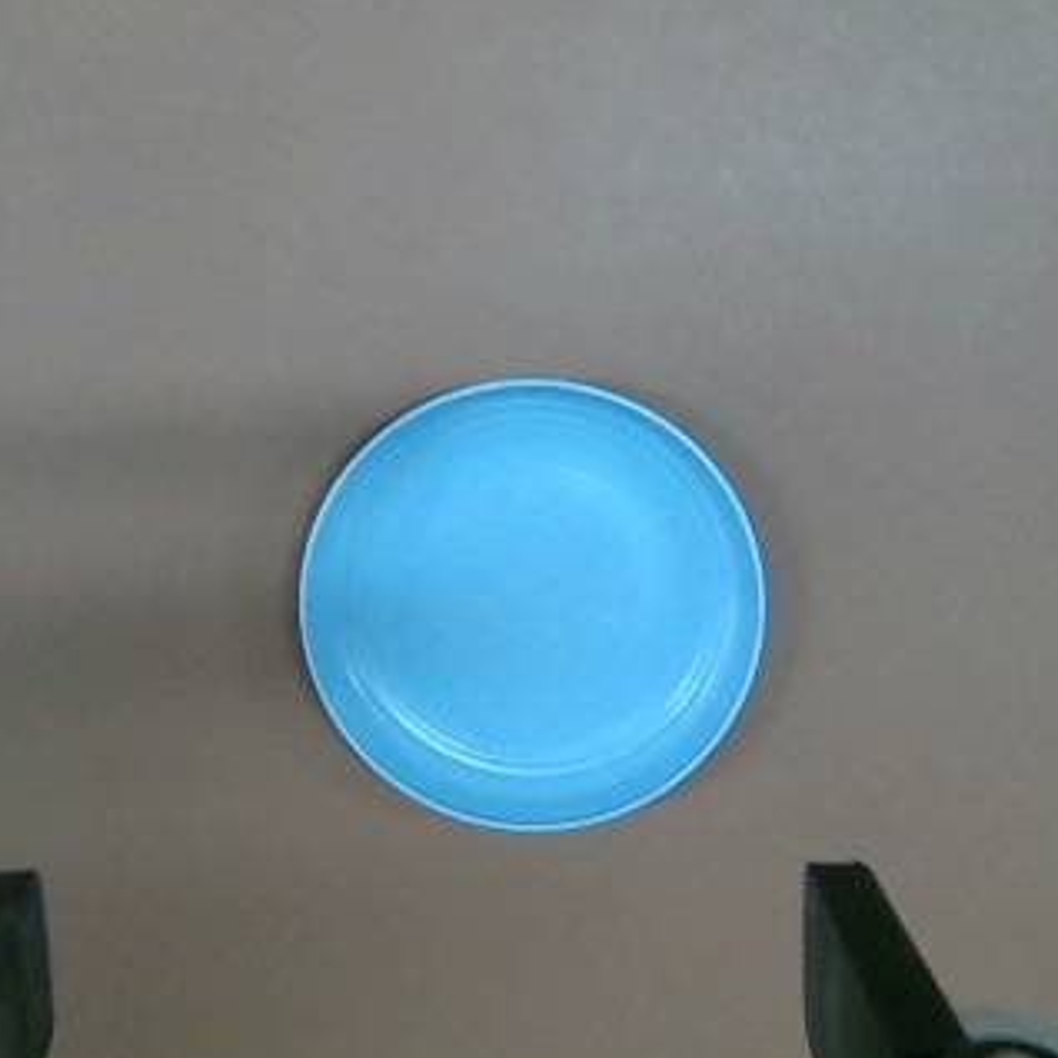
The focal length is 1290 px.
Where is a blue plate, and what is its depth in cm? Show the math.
Pixel: (530, 583)
Opposite edges: (301, 605), (763, 605)
Size in pixels = 763 - 301 = 462 px
Physical size ≈ 19.6 cm
Distance = focal length · physical size / size in pixels = 1290 · 19.6 / 462 = 54.7 cm
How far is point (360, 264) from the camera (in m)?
0.552
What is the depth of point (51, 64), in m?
0.546
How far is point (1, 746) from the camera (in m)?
0.585
